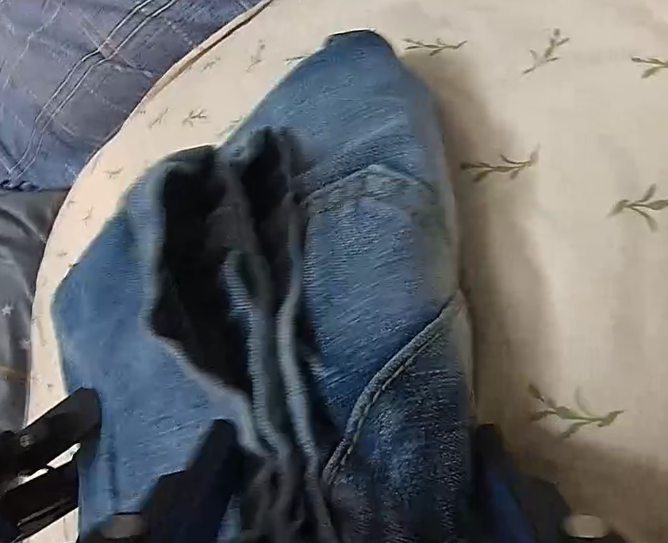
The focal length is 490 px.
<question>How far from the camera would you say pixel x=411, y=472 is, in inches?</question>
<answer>Approximately 4.1 in</answer>
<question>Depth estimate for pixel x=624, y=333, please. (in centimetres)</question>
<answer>Approximately 10.9 cm</answer>
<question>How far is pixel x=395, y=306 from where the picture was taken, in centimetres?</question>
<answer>Approximately 12.1 cm</answer>
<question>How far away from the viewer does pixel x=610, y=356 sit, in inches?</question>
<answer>Approximately 4.3 in</answer>
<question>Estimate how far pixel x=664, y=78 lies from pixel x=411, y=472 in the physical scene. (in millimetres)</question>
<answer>Approximately 139 mm</answer>
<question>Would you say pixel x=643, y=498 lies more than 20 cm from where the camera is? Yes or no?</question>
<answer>No</answer>
